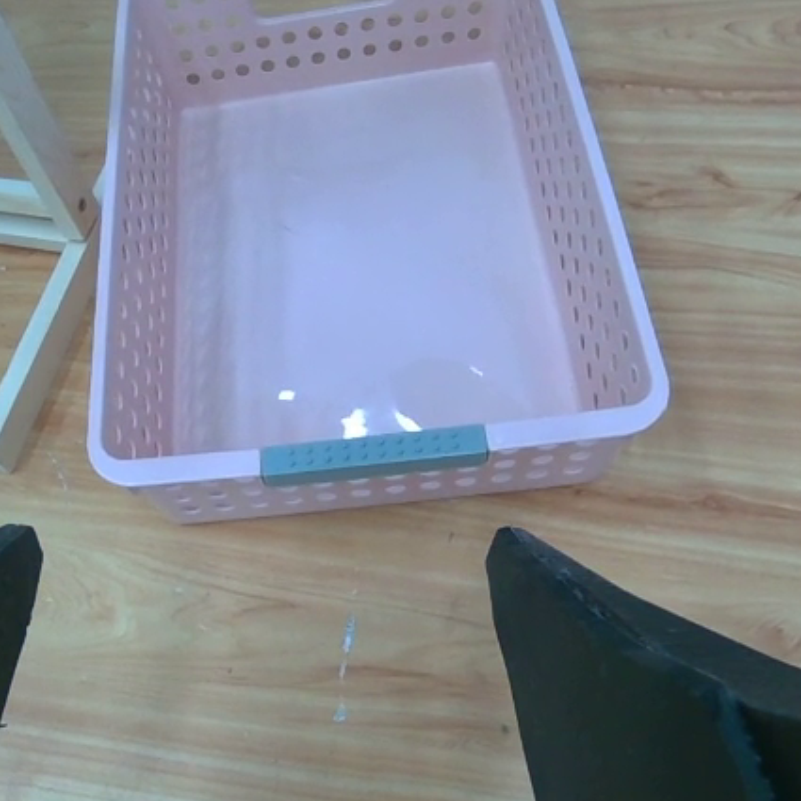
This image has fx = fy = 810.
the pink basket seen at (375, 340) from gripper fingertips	262 mm.
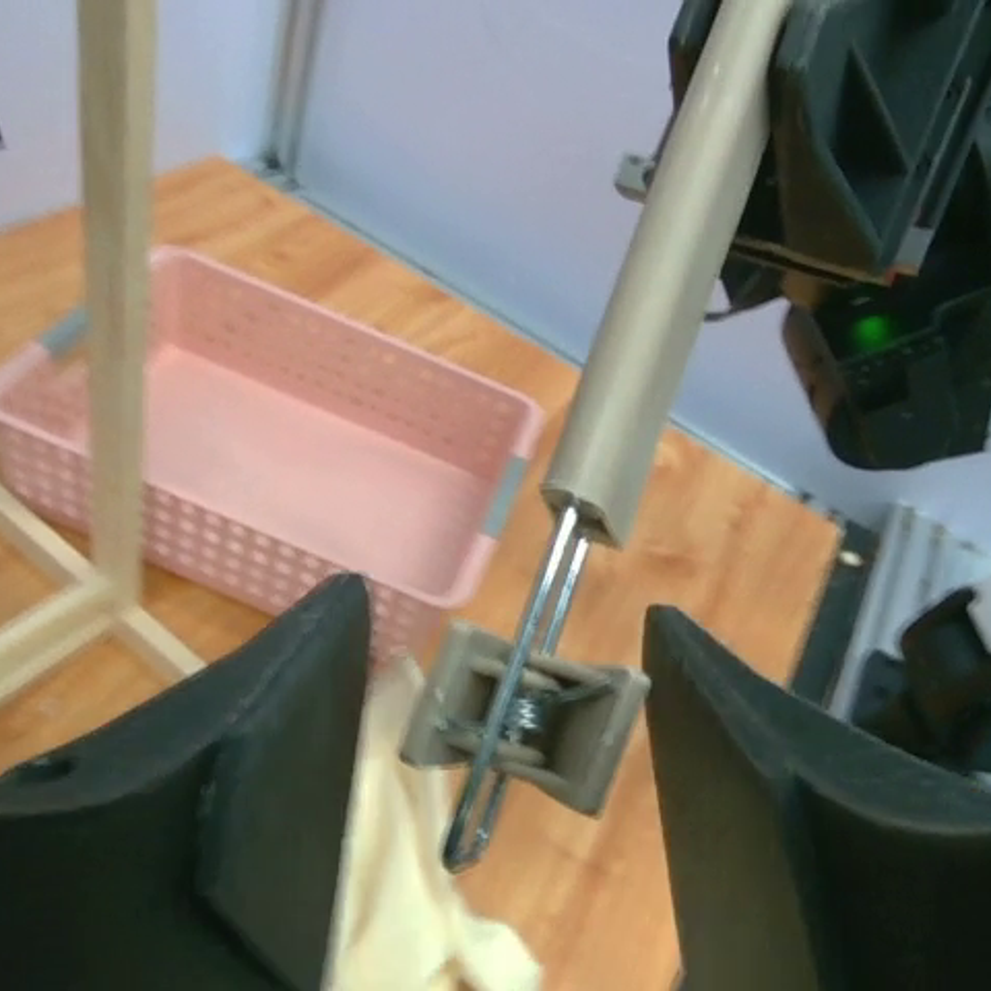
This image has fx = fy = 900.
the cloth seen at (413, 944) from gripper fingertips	346 mm.
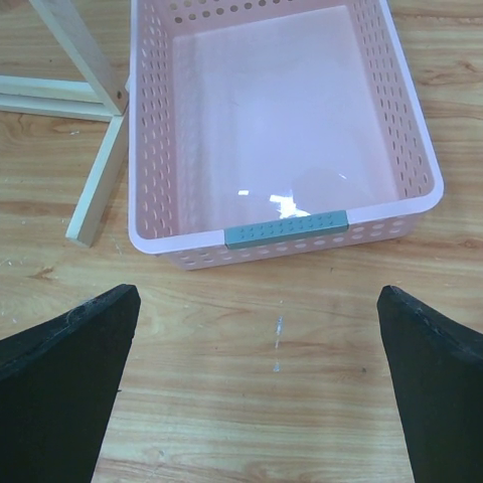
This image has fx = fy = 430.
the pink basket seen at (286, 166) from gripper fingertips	253 mm.
